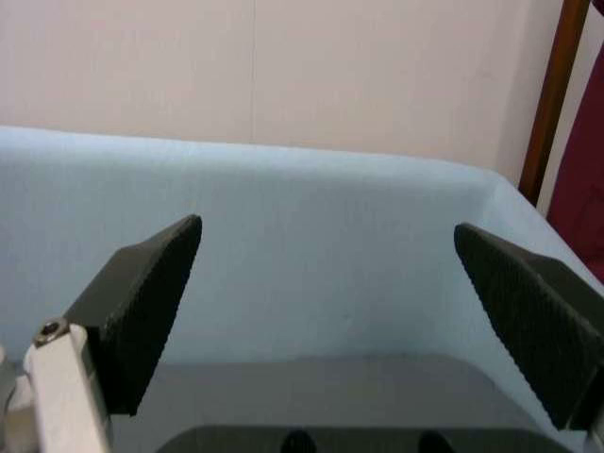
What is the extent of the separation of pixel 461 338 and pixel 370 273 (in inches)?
6.31

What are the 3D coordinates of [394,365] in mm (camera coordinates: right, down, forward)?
(134, 144, 427)

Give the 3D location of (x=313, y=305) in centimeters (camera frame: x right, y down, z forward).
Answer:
(1.8, 7.3, 38.8)

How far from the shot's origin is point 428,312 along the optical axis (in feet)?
1.358

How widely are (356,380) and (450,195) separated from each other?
218 millimetres

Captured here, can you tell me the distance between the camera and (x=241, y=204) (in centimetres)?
35.2

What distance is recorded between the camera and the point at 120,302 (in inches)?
3.03

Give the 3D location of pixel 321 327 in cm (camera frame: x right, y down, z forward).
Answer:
(2.8, 9.7, 39.7)

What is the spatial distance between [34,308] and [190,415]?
199mm

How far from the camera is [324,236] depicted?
372 millimetres

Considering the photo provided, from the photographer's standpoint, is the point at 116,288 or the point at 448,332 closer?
the point at 116,288

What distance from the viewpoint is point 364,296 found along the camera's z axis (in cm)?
39.6

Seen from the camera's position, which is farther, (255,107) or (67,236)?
(255,107)

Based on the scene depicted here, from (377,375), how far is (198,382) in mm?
235

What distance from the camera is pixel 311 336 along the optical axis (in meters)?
0.398

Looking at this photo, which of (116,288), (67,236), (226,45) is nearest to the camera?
(116,288)

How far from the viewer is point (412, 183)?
1.247ft

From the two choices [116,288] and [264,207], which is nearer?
[116,288]

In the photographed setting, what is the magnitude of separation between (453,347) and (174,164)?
409 millimetres

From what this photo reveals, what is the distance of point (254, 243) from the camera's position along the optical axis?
1.188ft

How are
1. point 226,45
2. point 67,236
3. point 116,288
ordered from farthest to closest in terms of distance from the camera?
point 226,45, point 67,236, point 116,288

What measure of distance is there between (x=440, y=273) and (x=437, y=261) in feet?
0.044

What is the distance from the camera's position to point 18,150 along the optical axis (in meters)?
0.319
